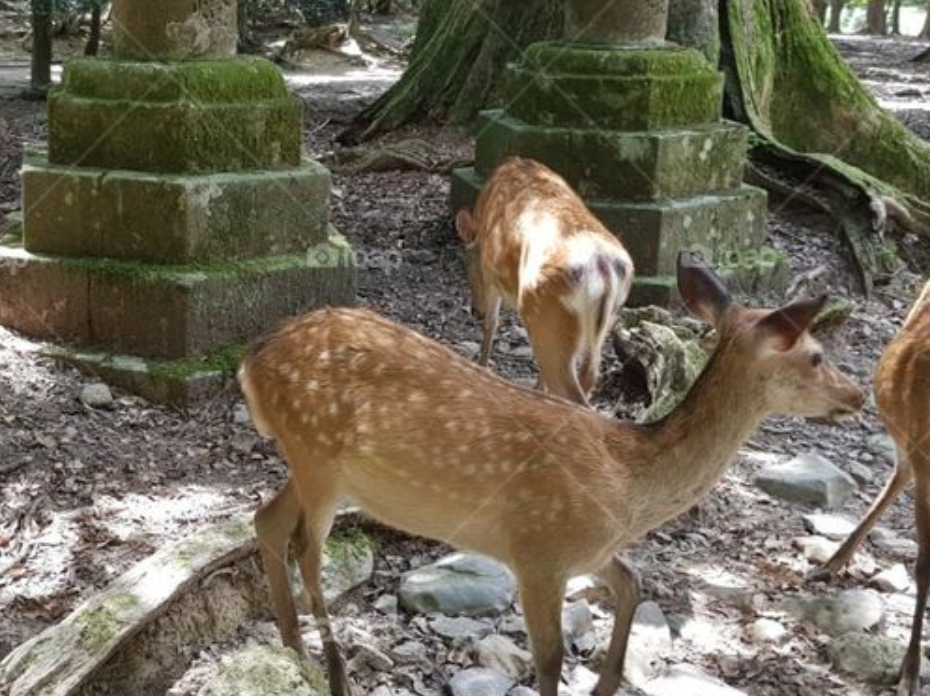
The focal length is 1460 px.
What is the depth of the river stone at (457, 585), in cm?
415.2
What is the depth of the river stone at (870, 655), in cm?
397.1
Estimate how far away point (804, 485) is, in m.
5.035
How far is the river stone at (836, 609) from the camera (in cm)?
420.9
